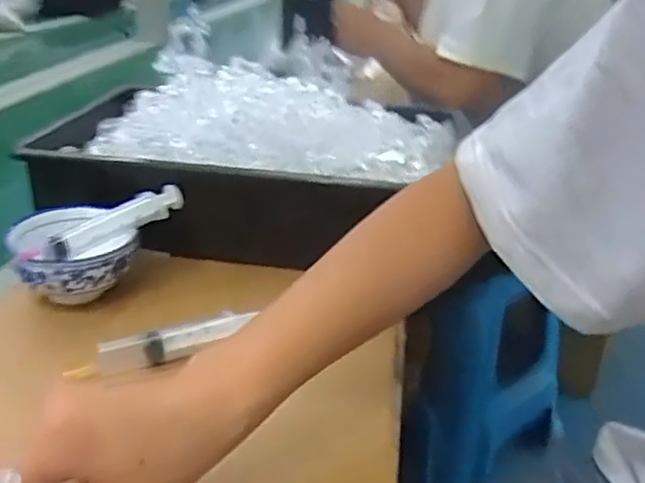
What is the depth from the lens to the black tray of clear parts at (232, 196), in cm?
63.7
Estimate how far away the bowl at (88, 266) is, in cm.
50.8
